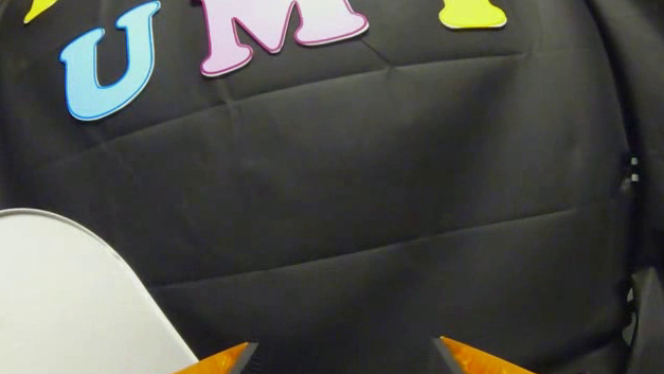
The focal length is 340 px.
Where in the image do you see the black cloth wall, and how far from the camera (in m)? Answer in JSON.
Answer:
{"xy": [346, 184], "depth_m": 0.644}

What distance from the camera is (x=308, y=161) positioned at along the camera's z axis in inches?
25.35

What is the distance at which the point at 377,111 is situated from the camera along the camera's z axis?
62.1 centimetres

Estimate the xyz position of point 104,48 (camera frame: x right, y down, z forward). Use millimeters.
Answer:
(-596, -420, 665)

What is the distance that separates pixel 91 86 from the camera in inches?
26.48

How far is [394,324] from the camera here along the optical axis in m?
0.668

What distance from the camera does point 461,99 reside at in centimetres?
60.5

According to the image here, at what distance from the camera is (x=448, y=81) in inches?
23.72

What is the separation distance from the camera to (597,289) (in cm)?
62.0

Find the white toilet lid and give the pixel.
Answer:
[55, 317]

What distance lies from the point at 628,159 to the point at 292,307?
2.885ft

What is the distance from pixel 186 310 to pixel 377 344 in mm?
453

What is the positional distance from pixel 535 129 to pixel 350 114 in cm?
38.0

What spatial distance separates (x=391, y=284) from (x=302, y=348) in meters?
0.271

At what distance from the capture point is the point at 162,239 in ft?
2.281

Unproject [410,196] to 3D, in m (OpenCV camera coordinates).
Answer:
(0.148, 0.020, 0.636)
